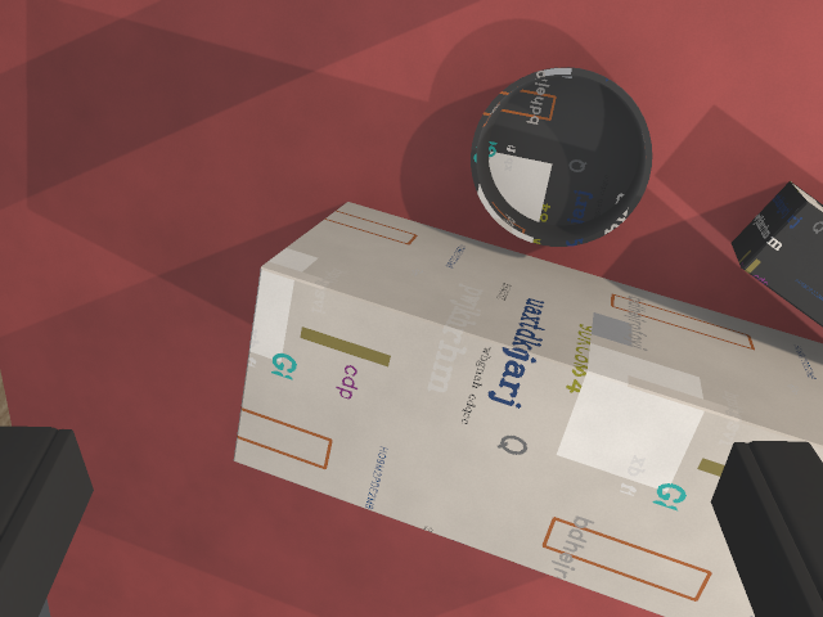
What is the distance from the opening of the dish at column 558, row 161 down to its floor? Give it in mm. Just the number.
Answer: 18
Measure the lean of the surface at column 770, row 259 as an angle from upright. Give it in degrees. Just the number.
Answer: 90
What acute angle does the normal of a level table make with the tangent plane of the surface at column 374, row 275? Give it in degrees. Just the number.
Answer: 0
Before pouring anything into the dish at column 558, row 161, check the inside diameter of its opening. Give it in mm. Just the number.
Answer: 74
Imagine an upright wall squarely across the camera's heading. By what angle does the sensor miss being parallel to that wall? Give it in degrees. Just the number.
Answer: 63
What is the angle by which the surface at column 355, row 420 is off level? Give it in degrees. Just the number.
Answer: 0
